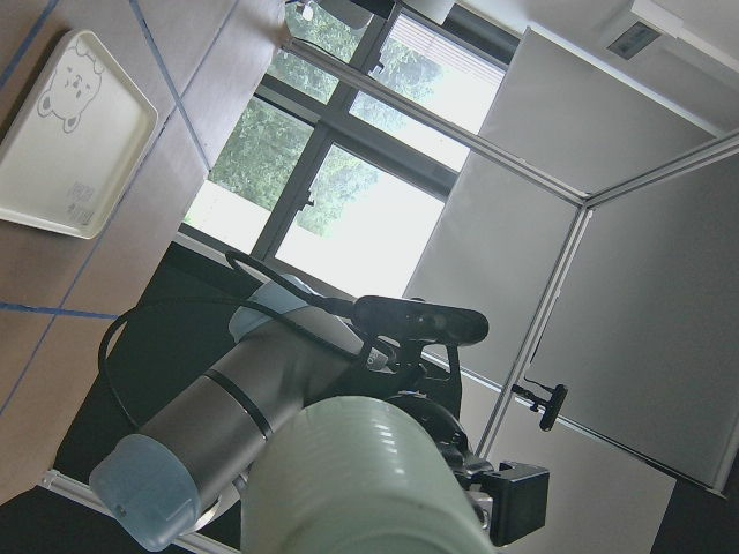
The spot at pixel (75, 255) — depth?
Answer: 0.822 meters
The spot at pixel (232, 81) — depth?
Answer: 1.156 meters
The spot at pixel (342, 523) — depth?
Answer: 0.193 meters
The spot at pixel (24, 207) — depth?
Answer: 0.625 meters
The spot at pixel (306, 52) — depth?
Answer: 1.360 meters
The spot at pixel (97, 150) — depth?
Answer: 0.730 meters
